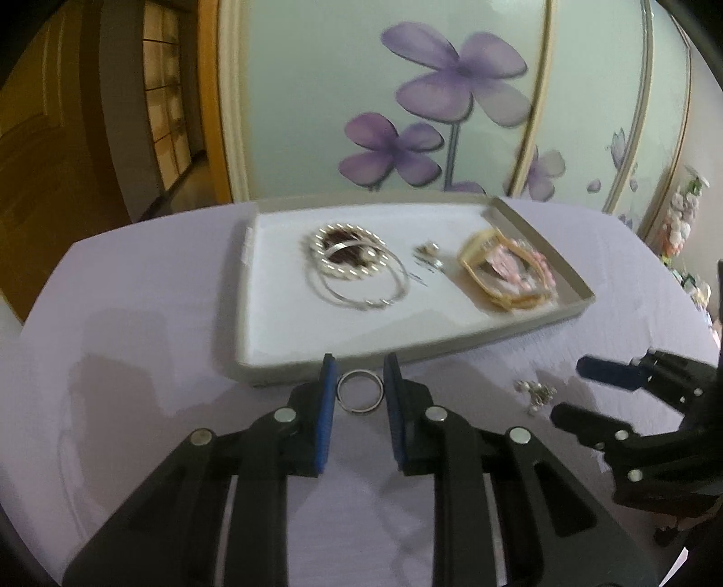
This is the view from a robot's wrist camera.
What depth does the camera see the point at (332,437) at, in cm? About 13.7 cm.
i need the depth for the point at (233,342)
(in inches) About 6.9 in.
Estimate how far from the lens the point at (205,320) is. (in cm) About 18.5 cm.
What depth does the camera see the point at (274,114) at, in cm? About 50.0 cm.
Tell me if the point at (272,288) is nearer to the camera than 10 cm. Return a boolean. False
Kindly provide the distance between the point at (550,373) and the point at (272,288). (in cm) About 22.6 cm.
